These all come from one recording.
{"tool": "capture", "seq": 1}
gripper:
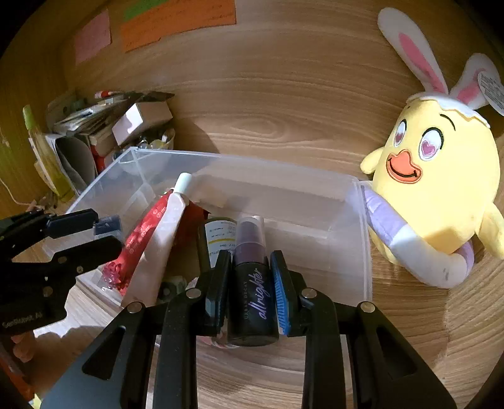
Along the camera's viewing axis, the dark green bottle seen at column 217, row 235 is 152 millimeters out.
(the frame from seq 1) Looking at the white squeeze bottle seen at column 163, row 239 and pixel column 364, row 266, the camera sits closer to pixel column 364, row 266.
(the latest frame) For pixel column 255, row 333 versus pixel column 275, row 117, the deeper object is pixel column 275, row 117.
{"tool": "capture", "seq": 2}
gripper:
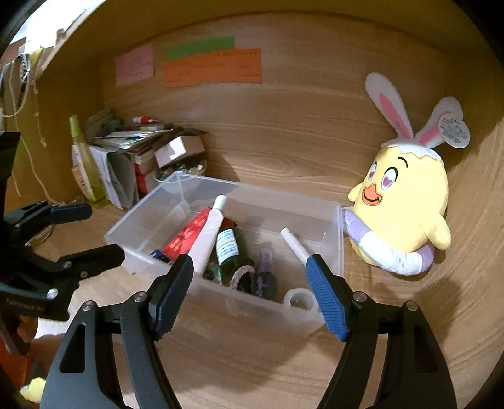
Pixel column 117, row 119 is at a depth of 396 millimeters.
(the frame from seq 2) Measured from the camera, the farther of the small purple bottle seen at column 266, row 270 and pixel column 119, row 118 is pixel column 119, row 118.
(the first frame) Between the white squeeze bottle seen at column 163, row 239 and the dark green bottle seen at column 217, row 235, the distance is 50 millimeters.
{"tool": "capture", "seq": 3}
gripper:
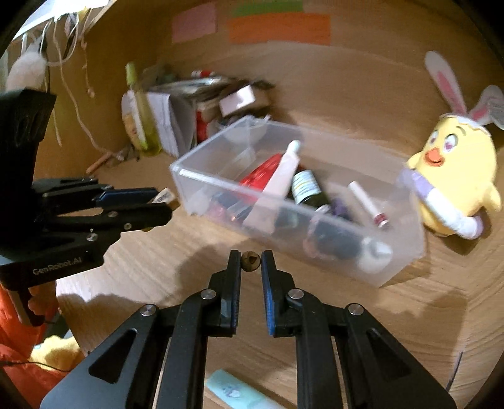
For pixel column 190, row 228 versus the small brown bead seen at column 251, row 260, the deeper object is pixel column 190, row 228.
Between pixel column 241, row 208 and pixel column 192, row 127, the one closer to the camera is pixel column 241, row 208.
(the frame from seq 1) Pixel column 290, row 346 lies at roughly 127 millimeters from the camera.
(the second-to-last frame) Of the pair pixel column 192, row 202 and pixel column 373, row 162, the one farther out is pixel column 192, row 202.
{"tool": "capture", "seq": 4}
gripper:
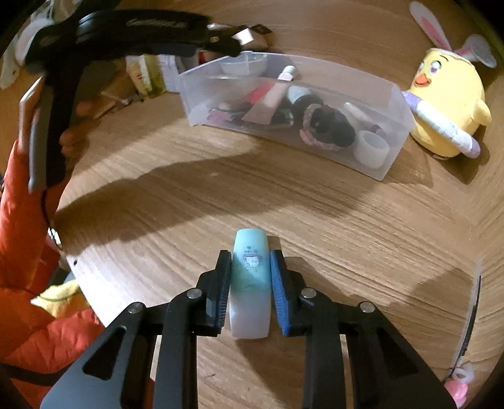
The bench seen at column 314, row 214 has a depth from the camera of 150 millimeters.
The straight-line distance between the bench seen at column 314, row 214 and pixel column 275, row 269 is 71 millimeters.
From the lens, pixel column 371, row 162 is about 157 millimeters away.
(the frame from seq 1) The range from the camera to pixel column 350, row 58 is 150 millimeters.
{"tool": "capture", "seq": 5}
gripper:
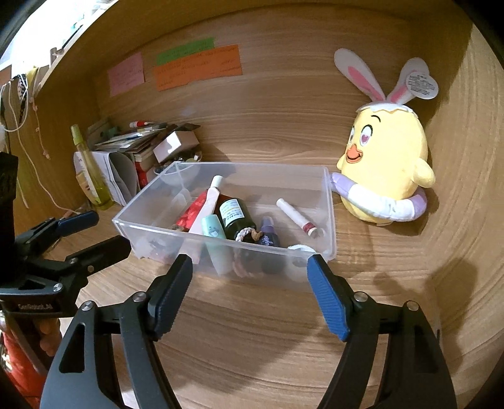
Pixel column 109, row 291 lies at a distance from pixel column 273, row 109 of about 408 millimeters.
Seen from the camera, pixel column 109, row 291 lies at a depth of 207 millimeters.
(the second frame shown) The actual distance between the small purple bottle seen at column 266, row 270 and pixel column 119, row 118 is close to 525 millimeters.
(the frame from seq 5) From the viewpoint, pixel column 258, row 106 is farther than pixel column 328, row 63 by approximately 90 millimeters.
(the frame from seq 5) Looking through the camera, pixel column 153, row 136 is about 354 millimeters away.
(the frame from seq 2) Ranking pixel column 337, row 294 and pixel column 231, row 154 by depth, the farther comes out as pixel column 231, row 154.
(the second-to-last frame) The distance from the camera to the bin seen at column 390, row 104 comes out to 200 millimeters.
